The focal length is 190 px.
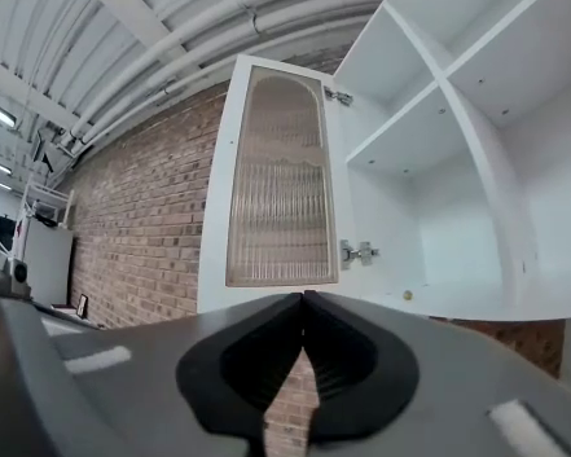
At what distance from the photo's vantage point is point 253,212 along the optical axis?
1.182ft

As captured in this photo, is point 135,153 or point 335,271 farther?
point 135,153

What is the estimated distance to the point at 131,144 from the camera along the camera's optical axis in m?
1.443

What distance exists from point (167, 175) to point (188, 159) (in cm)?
18.6

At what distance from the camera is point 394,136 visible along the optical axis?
32.1 centimetres

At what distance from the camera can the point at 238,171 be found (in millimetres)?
366

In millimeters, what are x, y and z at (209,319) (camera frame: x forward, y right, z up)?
(83, -34, -41)

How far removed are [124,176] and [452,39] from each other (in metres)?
2.092

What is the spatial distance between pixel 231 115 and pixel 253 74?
0.541 feet

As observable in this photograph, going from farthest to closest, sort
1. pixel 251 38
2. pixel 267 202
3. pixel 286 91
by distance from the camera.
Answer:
1. pixel 251 38
2. pixel 286 91
3. pixel 267 202

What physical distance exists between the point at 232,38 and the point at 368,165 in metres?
1.086

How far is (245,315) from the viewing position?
9.1cm

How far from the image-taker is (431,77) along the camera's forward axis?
1.213 feet

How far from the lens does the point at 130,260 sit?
1093 mm

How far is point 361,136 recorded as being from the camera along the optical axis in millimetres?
478

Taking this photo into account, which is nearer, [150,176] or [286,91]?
[286,91]

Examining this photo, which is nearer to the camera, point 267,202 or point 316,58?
point 267,202

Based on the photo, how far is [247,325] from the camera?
81mm

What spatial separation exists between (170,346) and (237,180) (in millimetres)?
337

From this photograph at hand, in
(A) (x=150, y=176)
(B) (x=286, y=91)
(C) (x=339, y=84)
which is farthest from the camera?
(A) (x=150, y=176)

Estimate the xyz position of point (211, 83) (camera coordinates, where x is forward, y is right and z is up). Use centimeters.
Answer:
(114.6, -56.6, 103.2)

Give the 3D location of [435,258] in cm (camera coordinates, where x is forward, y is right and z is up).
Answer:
(43.1, 38.4, -9.1)

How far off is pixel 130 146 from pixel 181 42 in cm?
110.5
